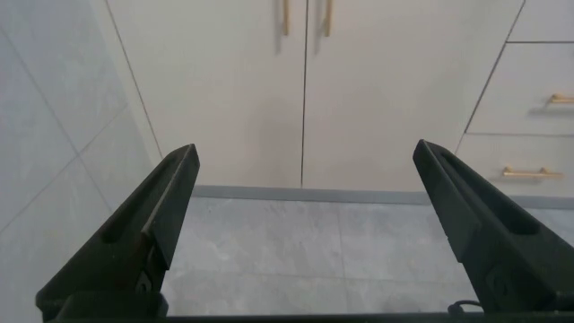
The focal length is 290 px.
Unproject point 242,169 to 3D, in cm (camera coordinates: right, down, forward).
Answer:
(-12.3, 0.8, 86.4)

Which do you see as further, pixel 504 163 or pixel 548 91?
pixel 504 163

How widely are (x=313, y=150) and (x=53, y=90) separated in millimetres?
583

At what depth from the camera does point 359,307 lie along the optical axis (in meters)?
0.730

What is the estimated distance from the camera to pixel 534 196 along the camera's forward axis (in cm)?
86.7

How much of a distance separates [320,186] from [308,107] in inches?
10.76

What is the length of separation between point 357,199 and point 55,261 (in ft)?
2.665

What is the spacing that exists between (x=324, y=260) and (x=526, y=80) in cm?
66.3

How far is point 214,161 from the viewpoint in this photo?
851 millimetres

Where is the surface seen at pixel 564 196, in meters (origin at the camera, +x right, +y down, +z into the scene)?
(0.842, 0.088, 0.854)

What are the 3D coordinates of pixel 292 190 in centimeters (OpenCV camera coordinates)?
(2.8, 8.0, 96.9)

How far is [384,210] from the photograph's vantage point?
0.971 metres

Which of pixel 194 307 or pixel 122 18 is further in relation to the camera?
pixel 194 307

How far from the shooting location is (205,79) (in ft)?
2.261

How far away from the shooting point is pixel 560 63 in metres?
0.613

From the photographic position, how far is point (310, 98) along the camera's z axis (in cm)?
70.3

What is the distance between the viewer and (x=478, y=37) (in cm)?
58.3

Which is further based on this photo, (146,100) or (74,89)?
(146,100)

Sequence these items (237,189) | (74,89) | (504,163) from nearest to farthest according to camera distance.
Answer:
1. (74,89)
2. (504,163)
3. (237,189)

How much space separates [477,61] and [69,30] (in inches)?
32.81

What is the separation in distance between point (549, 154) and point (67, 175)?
115.6 centimetres

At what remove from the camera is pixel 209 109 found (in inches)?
29.22

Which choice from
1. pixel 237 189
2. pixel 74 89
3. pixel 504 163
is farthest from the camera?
pixel 237 189
